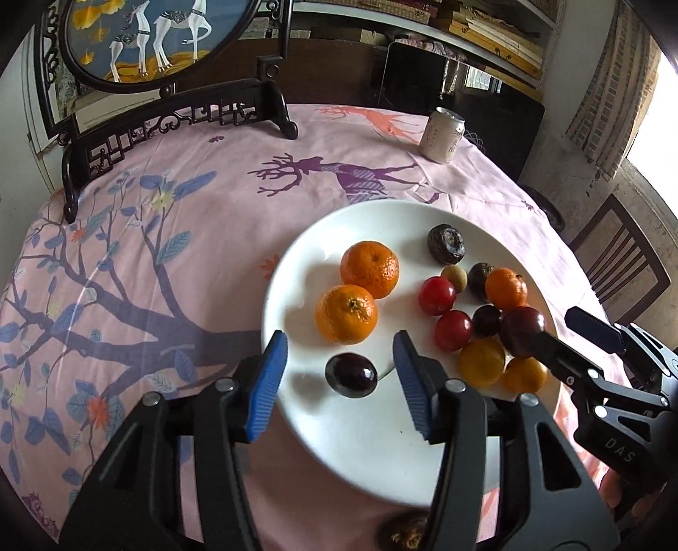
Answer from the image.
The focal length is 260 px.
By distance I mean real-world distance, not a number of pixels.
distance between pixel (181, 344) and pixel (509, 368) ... 0.247 m
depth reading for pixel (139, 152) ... 0.302 m
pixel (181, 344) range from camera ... 0.159 m
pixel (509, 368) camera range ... 0.158 m
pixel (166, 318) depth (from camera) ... 0.168 m
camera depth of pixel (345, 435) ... 0.131 m
